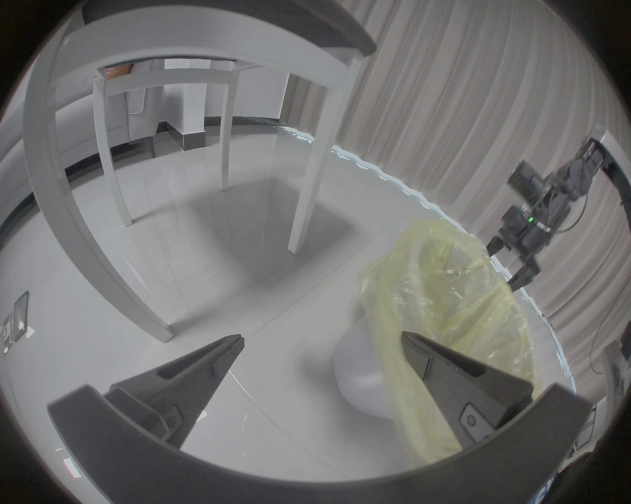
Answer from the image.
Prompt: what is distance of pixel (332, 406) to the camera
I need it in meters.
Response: 0.220

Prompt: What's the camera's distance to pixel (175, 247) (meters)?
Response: 0.333

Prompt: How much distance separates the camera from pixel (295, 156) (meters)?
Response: 1.005

